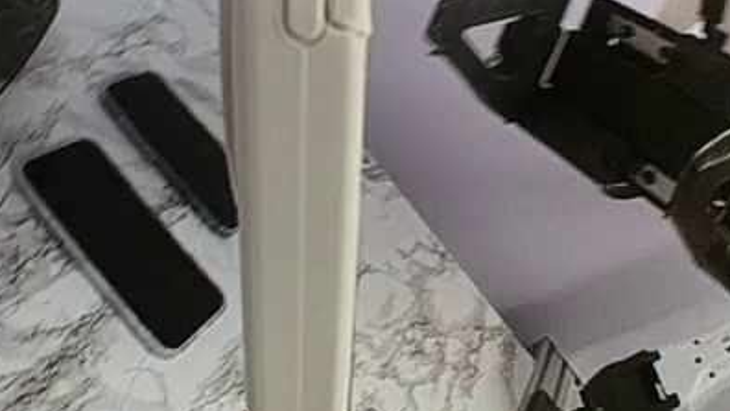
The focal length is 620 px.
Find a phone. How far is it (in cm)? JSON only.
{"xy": [83, 196], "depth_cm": 37.1}
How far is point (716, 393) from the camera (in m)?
0.398
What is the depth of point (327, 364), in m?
0.067
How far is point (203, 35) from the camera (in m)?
0.638
